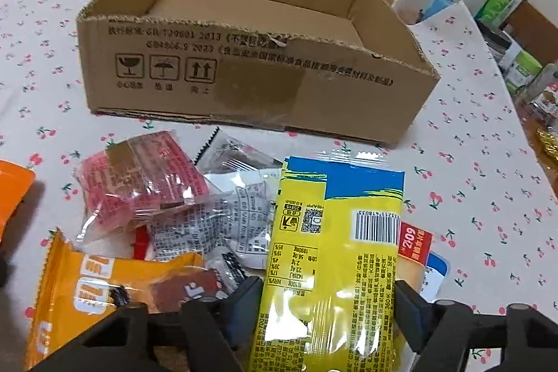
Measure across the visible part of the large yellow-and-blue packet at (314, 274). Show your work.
Real size: about 5.3 cm
Opposite edges: (267, 269), (393, 283)
Size in pixels = sqrt((393 - 267)^2 + (283 - 269)^2) = 127 px
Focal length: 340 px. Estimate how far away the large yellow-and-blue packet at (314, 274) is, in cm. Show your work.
Distance = focal length * real size / size in pixels = 340 * 5.3 / 127 = 14.2 cm
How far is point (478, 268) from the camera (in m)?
0.237
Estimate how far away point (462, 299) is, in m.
0.215
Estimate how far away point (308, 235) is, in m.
0.147
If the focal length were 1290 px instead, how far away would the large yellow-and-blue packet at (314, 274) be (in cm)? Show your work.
Distance = focal length * real size / size in pixels = 1290 * 5.3 / 127 = 53.8 cm
